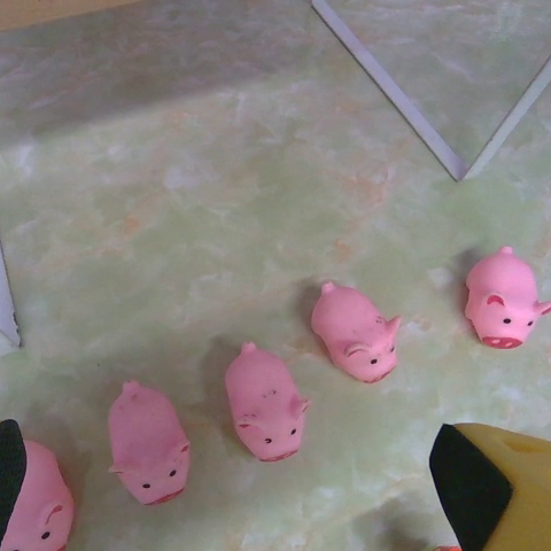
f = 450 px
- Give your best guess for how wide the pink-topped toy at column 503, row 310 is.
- 3.6 cm.
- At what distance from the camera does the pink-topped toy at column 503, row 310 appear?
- 21.3 cm.
